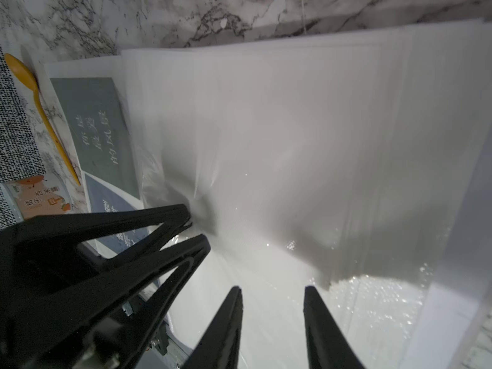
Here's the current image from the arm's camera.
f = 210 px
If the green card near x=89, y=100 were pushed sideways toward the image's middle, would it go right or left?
right

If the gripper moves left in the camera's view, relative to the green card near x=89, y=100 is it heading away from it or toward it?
toward it

